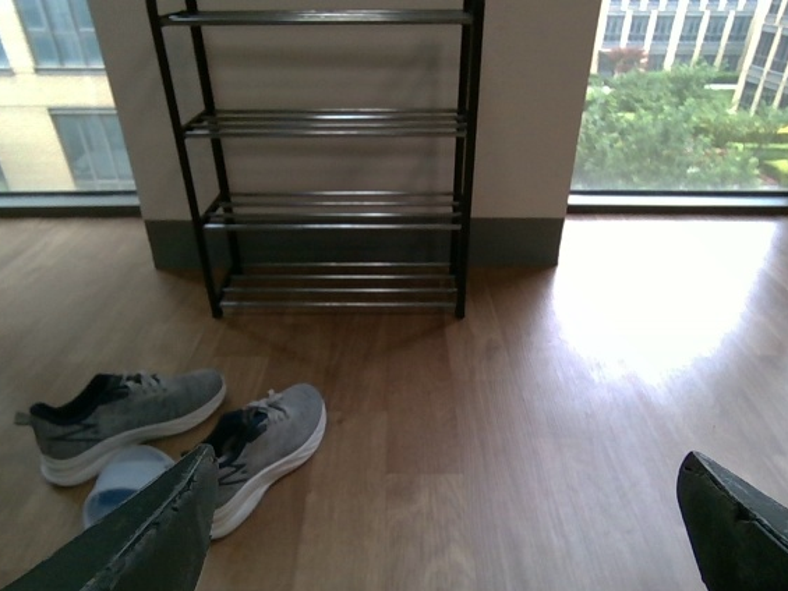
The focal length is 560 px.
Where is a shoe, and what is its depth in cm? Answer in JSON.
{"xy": [129, 410], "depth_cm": 75.5}
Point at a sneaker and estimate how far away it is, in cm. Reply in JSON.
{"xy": [265, 439], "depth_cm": 68.0}
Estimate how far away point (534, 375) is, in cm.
95.1
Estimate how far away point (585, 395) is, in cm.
90.7
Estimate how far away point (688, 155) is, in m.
1.541
